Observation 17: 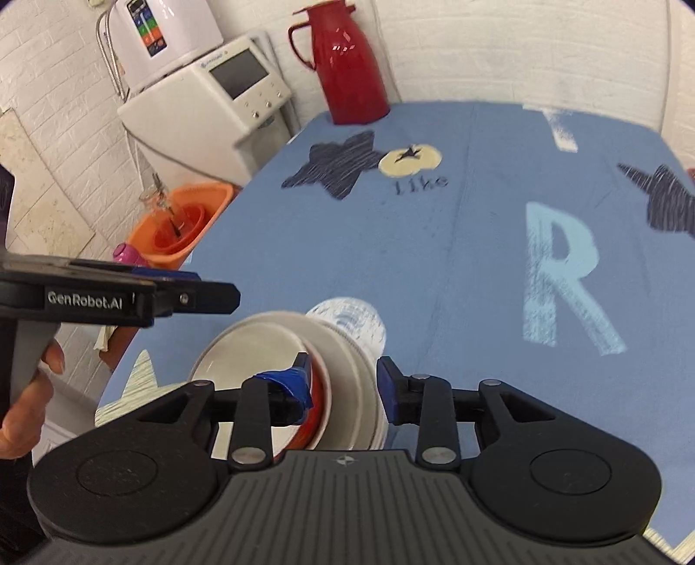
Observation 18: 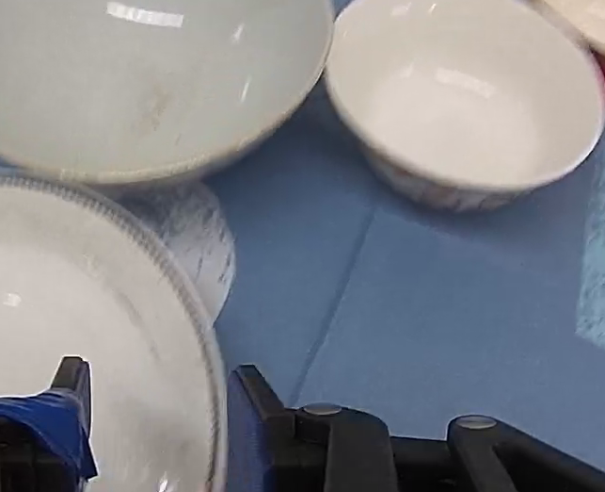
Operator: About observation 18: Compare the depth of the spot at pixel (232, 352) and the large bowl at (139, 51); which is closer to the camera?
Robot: The spot at pixel (232, 352)
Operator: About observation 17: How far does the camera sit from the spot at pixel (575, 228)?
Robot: Approximately 32 cm
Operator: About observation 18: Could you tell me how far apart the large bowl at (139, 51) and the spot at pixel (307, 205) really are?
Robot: Approximately 11 cm
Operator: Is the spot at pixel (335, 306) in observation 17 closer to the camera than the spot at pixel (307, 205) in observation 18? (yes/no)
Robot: No
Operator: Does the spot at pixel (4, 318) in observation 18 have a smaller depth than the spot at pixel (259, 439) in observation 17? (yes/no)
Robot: No
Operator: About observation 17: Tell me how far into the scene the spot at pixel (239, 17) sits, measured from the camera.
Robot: Approximately 59 cm
